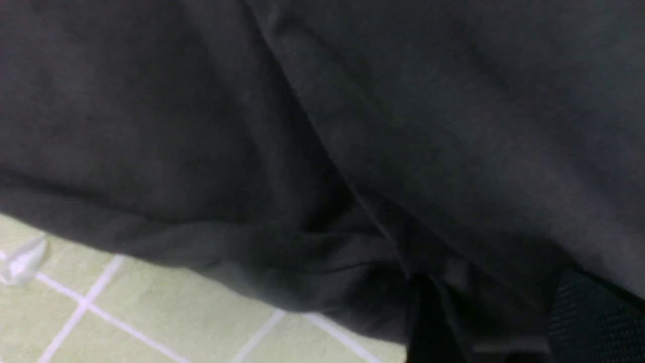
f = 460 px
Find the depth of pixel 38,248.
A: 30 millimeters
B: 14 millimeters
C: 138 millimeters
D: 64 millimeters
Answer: C: 138 millimeters
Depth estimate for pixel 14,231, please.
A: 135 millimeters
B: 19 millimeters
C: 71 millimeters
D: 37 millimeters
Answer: A: 135 millimeters
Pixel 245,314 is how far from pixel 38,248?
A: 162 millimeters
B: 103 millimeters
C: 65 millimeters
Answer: C: 65 millimeters
